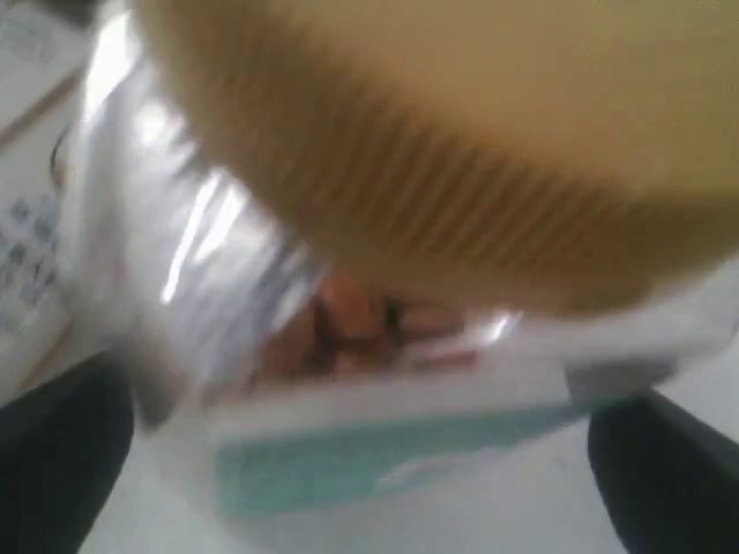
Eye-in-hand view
### What distance separates point 46,196 from the camera?
A: 33 cm
B: 17 cm
C: 65 cm
B

### Which would the camera see as farther away: point 665,407 or point 65,144?
A: point 65,144
B: point 665,407
A

### Quick one: depth of point 21,476?
A: 8 cm
B: 5 cm
A

### the depth at point 560,474?
A: 9 cm
B: 19 cm
B

### How far from the camera would you say point 233,494 is?
A: 17 cm
B: 27 cm
C: 10 cm
A

### Tell me how far into the scene point 31,440 sits, measured from the camera.
A: 17 cm
B: 12 cm
C: 9 cm
C

### I need the actual distance from point 233,494 to point 21,476, not the on-screen one.
A: 20 cm
B: 9 cm
C: 2 cm
D: 4 cm
B

